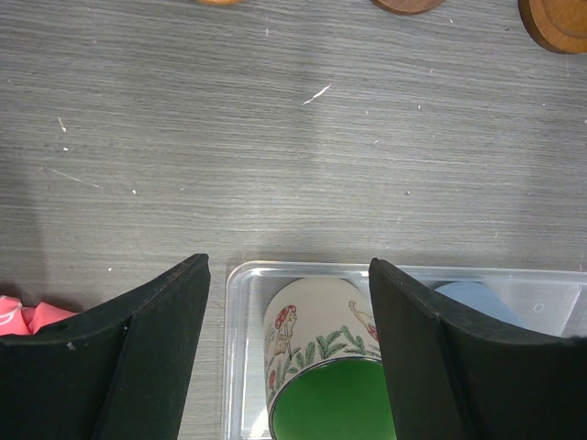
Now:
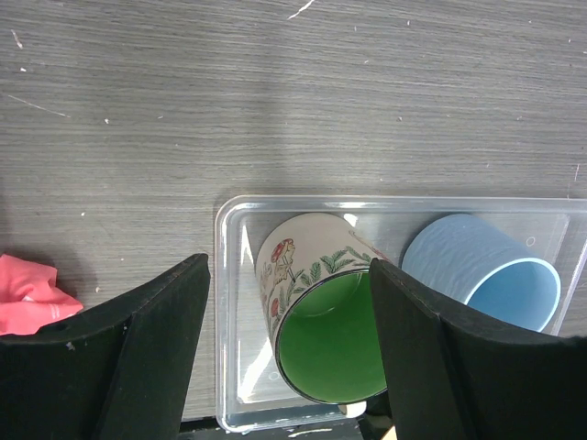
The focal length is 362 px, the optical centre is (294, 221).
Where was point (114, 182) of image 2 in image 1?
[138, 243]
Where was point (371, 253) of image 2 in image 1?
[365, 334]
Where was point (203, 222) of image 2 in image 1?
[216, 279]
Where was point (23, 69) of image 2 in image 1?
[65, 148]
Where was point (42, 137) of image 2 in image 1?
[78, 205]
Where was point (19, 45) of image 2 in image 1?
[63, 129]
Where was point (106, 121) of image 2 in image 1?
[134, 192]
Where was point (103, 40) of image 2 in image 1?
[134, 124]
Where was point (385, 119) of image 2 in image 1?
[393, 193]
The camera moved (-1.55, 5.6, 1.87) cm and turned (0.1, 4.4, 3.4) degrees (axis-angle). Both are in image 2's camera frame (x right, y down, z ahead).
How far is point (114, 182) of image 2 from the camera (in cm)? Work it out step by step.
Same point in image 1: (138, 243)
Lens distortion: small
Without the rotation = (138, 243) rotated by (-0.1, -4.4, -3.4) degrees = (106, 255)
Parallax in y = 255 - 182 = 73 px
Pixels from centre = 255 - 221 = 34 px
Depth = (focal length × move down - pixels from centre × move ahead) / parallax = (362 × 5.6 - 34 × 1.87) / 73 = (2027.2 - 63.58) / 73 = 1963.62 / 73 = 26.9 cm
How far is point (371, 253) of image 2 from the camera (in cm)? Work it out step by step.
Same point in image 1: (365, 334)
Lens distortion: small
Without the rotation = (365, 334) rotated by (-0.1, -4.4, -3.4) degrees = (343, 330)
Parallax in y = 330 - 253 = 77 px
Pixels from centre = 330 - 221 = 109 px
Depth = (focal length × move down - pixels from centre × move ahead) / parallax = (362 × 5.6 - 109 × 1.87) / 77 = (2027.2 - 203.83) / 77 = 1823.37 / 77 = 23.7 cm
